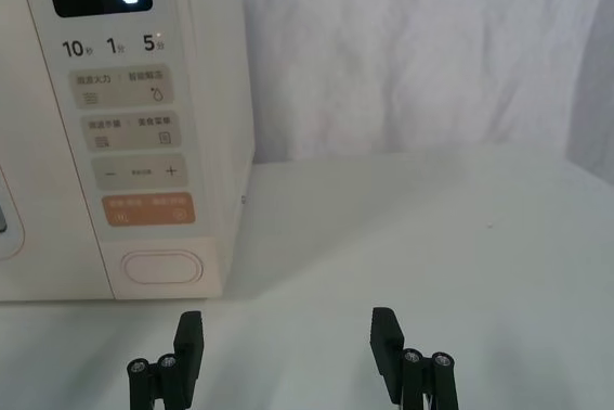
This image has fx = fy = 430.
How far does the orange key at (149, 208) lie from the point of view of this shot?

Approximately 27.1 cm

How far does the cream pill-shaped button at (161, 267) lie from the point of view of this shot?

Approximately 29.2 cm

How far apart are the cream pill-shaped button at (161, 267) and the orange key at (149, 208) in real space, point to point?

Approximately 4.6 cm

